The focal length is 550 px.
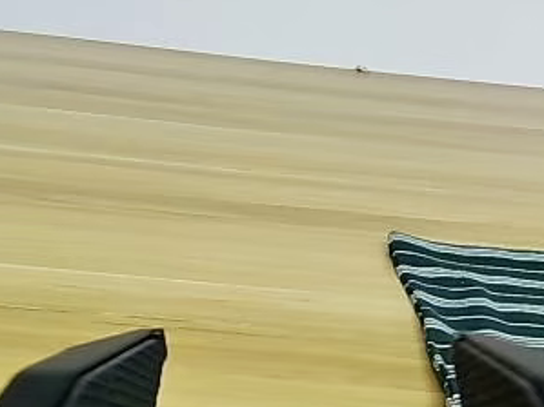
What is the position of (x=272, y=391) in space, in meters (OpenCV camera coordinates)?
(0.000, 0.089, 0.251)

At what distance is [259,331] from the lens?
0.951 feet

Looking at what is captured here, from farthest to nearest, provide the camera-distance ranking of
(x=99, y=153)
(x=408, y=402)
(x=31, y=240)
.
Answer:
(x=99, y=153) > (x=31, y=240) > (x=408, y=402)

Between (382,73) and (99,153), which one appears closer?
(99,153)

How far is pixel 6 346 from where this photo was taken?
260mm

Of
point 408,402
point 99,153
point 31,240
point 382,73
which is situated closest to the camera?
point 408,402

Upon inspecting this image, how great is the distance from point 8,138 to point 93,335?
0.897 ft

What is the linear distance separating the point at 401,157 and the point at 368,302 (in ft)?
0.845

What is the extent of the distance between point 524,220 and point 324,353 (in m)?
0.246

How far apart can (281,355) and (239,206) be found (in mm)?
168

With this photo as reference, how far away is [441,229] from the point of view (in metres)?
0.415

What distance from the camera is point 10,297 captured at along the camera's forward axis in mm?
294

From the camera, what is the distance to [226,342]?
0.916 ft

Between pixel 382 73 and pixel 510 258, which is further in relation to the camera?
pixel 382 73

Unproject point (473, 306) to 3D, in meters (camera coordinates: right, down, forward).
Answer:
(0.119, 0.061, 0.316)

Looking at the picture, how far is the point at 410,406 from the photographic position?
249 millimetres

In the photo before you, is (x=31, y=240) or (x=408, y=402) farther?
(x=31, y=240)

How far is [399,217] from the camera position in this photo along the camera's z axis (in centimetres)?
43.0

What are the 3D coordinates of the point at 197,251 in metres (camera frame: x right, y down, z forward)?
(-0.048, 0.032, 0.357)

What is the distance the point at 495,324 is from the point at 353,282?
8.7 centimetres

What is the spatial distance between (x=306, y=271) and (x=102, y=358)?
0.275 metres

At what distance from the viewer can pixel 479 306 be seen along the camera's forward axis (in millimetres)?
316

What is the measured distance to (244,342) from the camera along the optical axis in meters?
0.281
